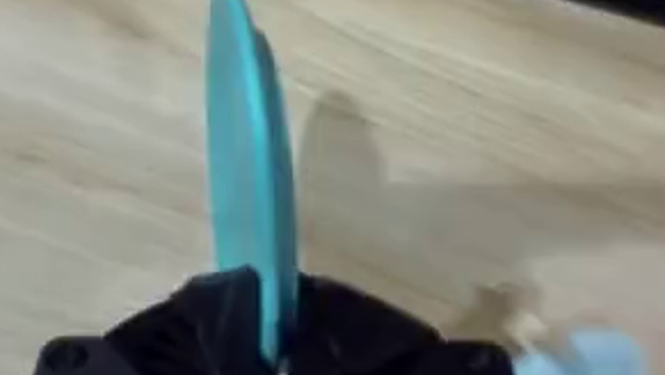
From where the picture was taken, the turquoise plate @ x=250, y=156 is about 0.187 meters away.
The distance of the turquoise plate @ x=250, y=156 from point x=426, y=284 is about 0.264 meters.
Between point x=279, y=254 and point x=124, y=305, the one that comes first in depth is point x=279, y=254.
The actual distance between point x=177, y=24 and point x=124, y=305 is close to 0.153 meters.
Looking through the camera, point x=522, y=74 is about 0.449 meters away.
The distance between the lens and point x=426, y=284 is 0.436 meters.
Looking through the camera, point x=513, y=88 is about 0.448 meters away.
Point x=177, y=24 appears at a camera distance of 0.450 meters.
